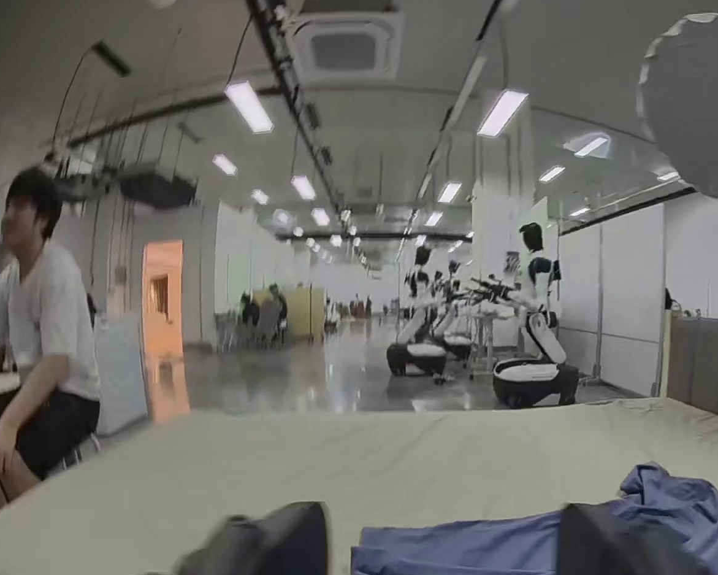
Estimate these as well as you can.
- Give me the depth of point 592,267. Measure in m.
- 3.287 m.
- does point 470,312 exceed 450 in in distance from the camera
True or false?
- False.
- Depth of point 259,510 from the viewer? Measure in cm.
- 52.6 cm.
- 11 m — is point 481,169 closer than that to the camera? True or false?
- True.
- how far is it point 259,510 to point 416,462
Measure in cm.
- 36.5 cm.
